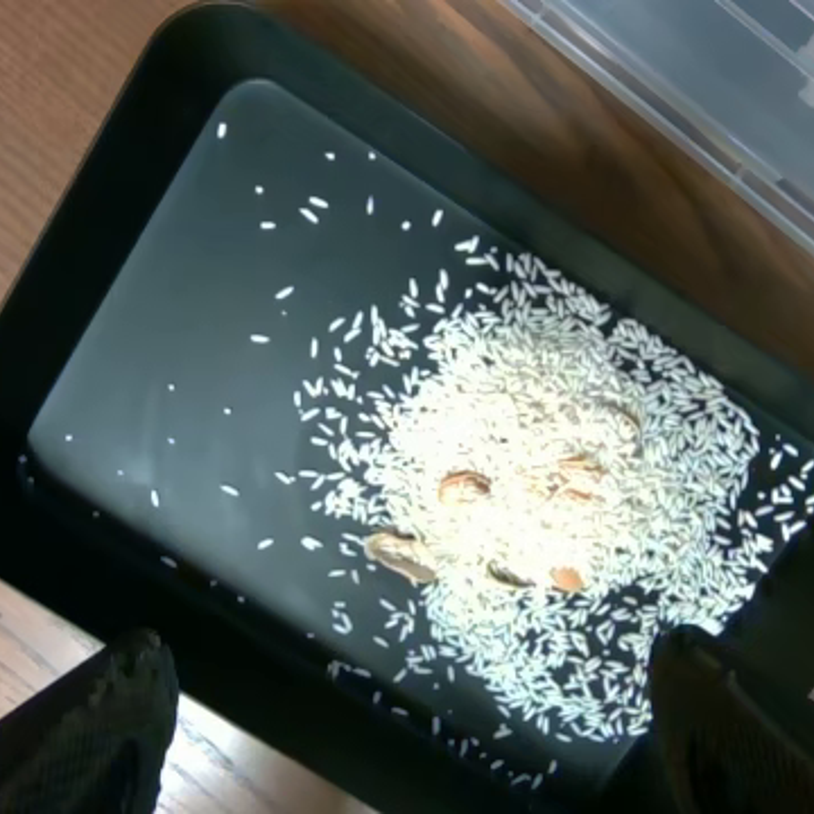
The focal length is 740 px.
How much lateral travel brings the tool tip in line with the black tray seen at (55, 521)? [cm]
It's 12.6 centimetres to the left.
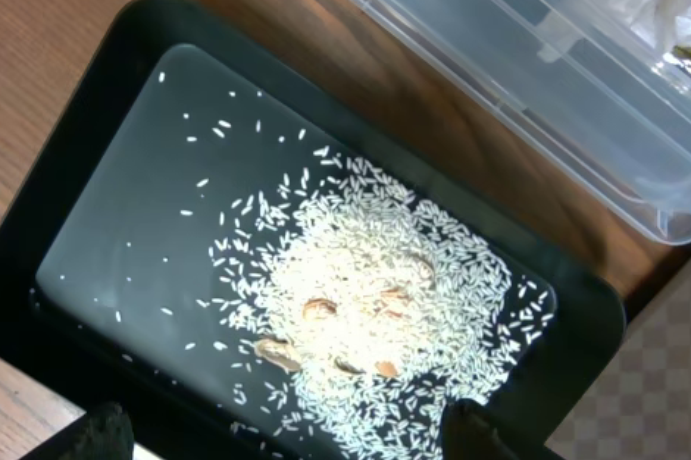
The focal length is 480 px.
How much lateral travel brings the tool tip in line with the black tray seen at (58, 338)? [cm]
It's 12.3 centimetres to the left.
